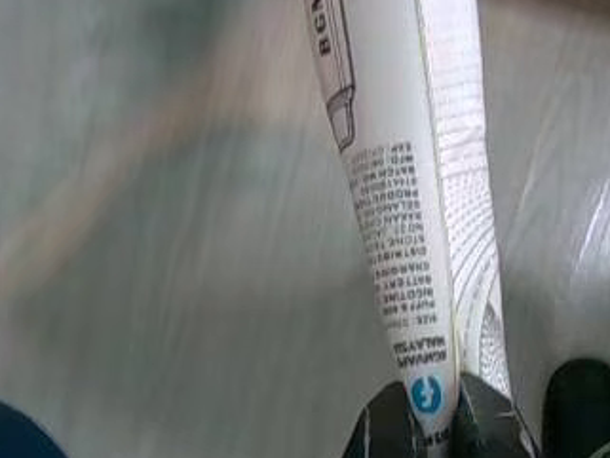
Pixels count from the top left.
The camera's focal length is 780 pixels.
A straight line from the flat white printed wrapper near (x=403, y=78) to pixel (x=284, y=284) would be 57 centimeters long.
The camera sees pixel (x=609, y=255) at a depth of 58 centimeters.
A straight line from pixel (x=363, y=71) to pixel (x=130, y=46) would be 62 centimeters long.
